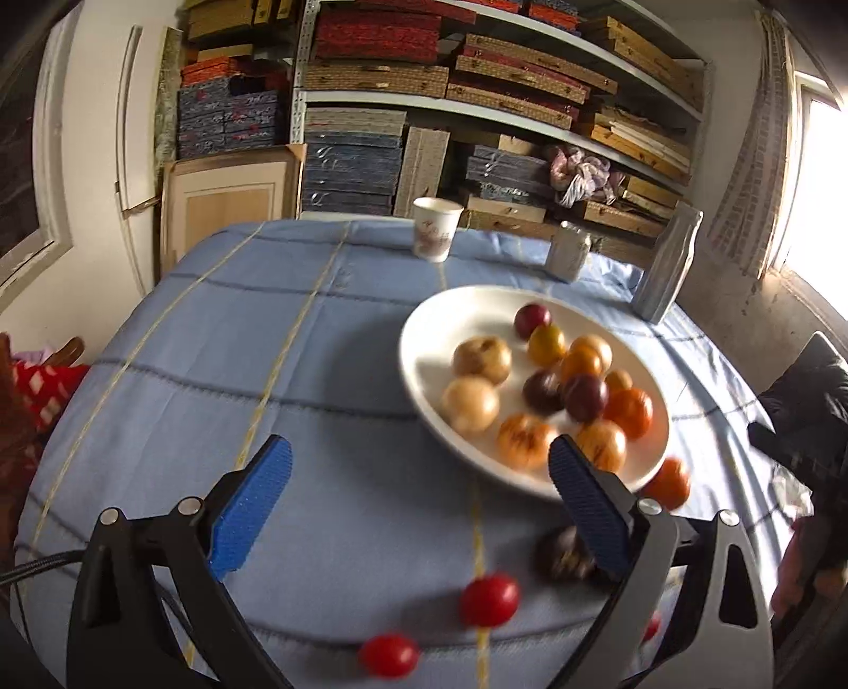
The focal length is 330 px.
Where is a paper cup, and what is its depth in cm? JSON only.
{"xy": [437, 216], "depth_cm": 42.9}
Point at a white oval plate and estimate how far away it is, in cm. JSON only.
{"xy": [451, 317], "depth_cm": 31.9}
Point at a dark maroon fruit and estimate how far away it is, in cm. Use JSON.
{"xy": [584, 393], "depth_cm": 20.7}
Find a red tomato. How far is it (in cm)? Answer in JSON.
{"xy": [490, 601], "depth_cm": 12.2}
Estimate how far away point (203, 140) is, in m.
0.970
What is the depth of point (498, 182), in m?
1.182
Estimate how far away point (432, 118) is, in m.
1.122
